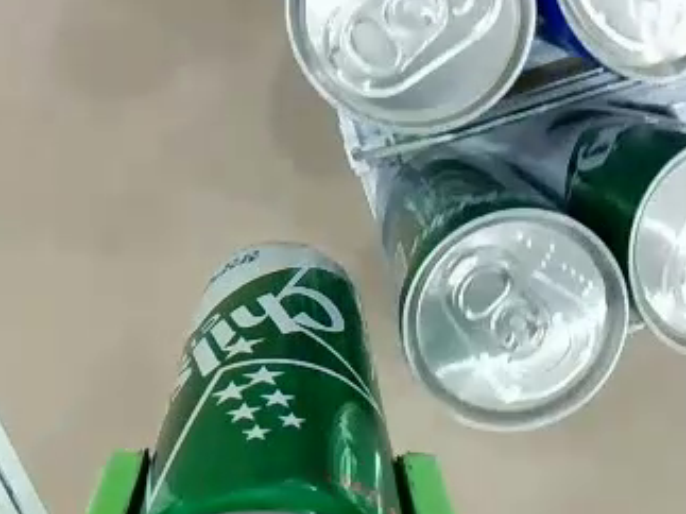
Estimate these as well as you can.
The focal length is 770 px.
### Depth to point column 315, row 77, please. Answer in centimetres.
15.6 cm

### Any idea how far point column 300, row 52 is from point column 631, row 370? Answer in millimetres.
235 mm

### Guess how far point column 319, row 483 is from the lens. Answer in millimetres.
109 mm

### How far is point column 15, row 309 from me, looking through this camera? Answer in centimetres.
32.1 cm

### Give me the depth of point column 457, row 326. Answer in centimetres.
17.0 cm

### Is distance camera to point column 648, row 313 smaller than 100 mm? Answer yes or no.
No

